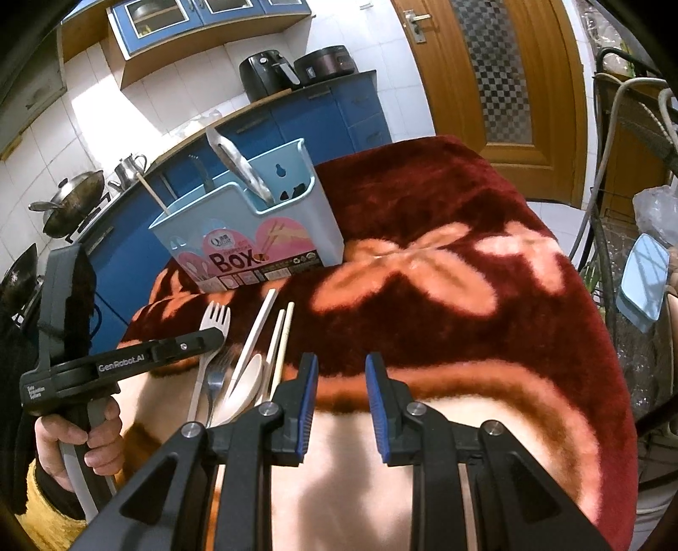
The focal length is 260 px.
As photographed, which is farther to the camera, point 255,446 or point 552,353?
point 552,353

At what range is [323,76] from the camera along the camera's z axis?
0.997 metres

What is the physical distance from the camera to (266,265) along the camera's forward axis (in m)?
0.248

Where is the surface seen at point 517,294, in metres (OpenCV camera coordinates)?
(0.121, 0.000, 0.147)

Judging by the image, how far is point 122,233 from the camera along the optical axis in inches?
21.15

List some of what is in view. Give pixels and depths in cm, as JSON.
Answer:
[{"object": "white fork", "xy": [214, 321], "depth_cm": 21.9}]

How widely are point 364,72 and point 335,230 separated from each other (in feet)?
4.490

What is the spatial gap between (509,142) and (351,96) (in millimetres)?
816

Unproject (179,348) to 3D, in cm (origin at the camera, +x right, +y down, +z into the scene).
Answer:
(-12.1, 4.1, 16.7)

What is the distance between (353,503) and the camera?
0.102 m

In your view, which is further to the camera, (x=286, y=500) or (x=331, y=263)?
(x=331, y=263)

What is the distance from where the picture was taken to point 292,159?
22.3cm

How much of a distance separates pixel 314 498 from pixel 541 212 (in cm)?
145.2

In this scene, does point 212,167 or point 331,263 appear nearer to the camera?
point 331,263

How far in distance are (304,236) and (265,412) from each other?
0.173 metres

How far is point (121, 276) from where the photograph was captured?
0.565m

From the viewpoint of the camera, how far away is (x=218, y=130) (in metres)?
0.654

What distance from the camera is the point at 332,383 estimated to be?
0.512 ft
